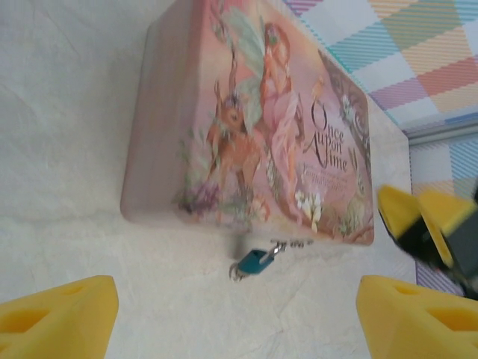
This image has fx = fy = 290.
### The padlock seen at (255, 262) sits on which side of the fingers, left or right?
Right

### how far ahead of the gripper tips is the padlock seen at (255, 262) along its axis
5.2 inches

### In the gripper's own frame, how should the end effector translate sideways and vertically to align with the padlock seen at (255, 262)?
Right 0.7 inches; down 4.2 inches

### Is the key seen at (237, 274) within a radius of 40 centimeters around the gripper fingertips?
Yes

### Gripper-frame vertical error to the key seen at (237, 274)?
Down 5.2 inches

